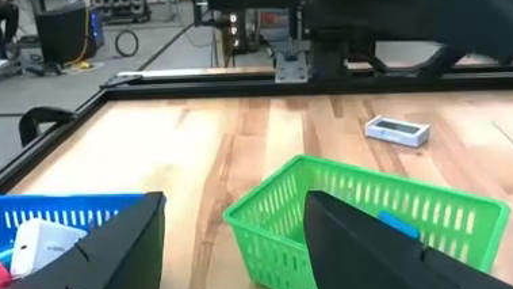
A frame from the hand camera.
Operator: In a 1x2 grid whose cells are indexed by increasing x, which cell contains the green basket at <458, 219>, column 0 or column 1? Answer in JSON.
Robot: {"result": "column 1"}
Operator: Would it be wrong to say the white charger at <46, 239> is in the left half of the picture? Answer in JSON.
Robot: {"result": "no"}
Operator: To blur out the part of the green basket at <458, 219> for privacy, which half of the image can stay sharp, left or right? Answer in JSON.
Robot: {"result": "left"}
